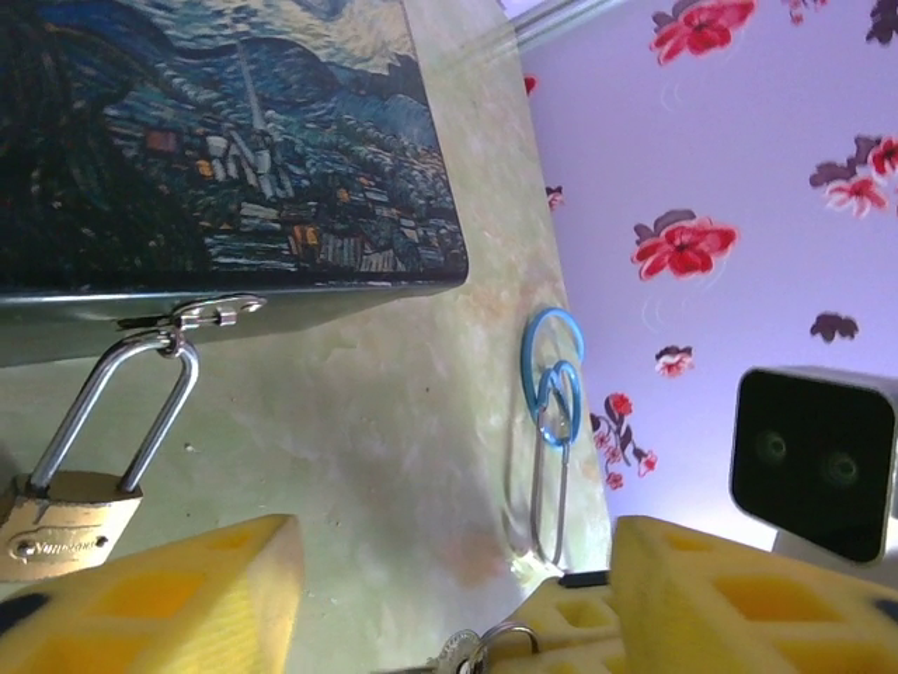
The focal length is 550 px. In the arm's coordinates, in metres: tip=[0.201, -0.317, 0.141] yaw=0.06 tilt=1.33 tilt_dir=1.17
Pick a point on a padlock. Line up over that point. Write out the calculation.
Padlock: pixel (63, 520)
Going straight down, the gripper lands at: (91, 553)
Gap right in the image ~ -0.012 m
Gap up in the image ~ 0.006 m
Image right, in the arm's axes = (cos(yaw), sin(yaw)) = (cos(0.06), sin(0.06)) = (0.998, 0.060)
Image up, in the arm's axes = (-sin(yaw), cos(yaw)) = (-0.060, 0.998)
Move = gap right * image right + gap up * image up = -0.012 * (0.998, 0.060) + 0.006 * (-0.060, 0.998) = (-0.012, 0.005) m
Target = tip + move = (0.201, -0.317) + (-0.012, 0.005) = (0.189, -0.312) m
Length of the move = sqrt((-0.012)**2 + 0.005**2) = 0.013 m
Lined up before moving (within 0.02 m)? 0.013 < 0.02, so yes
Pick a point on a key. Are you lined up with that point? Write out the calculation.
Key: pixel (467, 649)
Going straight down, the gripper lands at: (91, 553)
Gap right in the image ~ 0.027 m
Gap up in the image ~ -0.021 m
Image right, in the arm's axes = (cos(yaw), sin(yaw)) = (cos(0.06), sin(0.06)) = (0.998, 0.060)
Image up, in the arm's axes = (-sin(yaw), cos(yaw)) = (-0.060, 0.998)
Move = gap right * image right + gap up * image up = 0.027 * (0.998, 0.060) + (-0.021) * (-0.060, 0.998) = (0.028, -0.019) m
Target = tip + move = (0.201, -0.317) + (0.028, -0.019) = (0.229, -0.336) m
Length of the move = sqrt(0.028**2 + (-0.019)**2) = 0.034 m
Lined up (within 0.02 m)? 0.034 >= 0.02, so no
